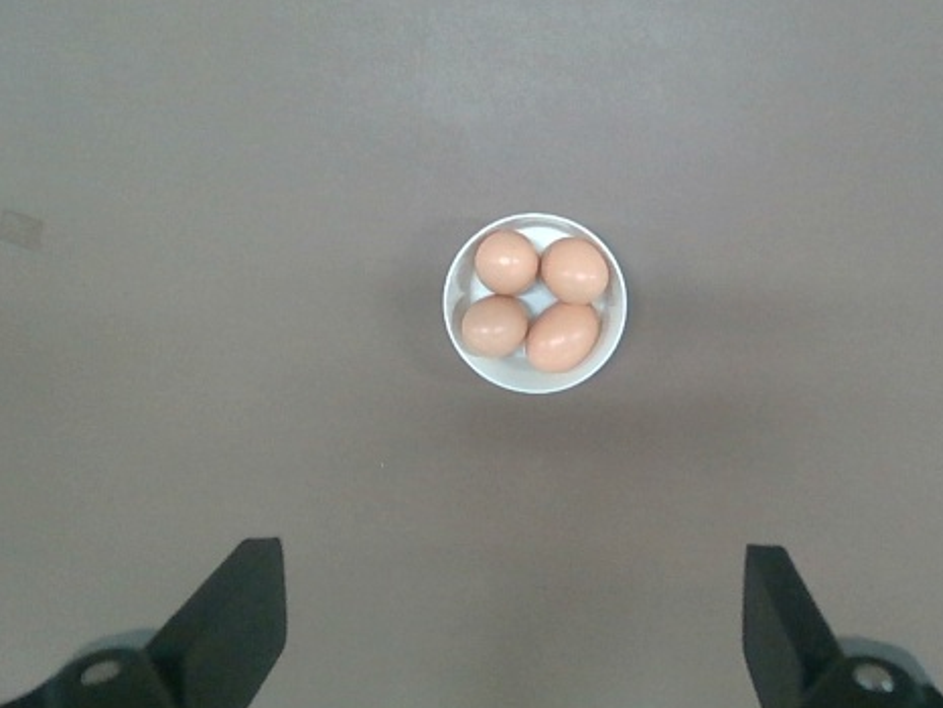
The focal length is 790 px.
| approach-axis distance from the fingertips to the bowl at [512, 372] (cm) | 36.1 |
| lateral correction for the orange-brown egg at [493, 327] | left |
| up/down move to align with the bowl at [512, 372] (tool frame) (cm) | down by 4.5 |
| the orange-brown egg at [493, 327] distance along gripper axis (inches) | 13.6 |
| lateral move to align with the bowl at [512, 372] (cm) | left by 2.7 |
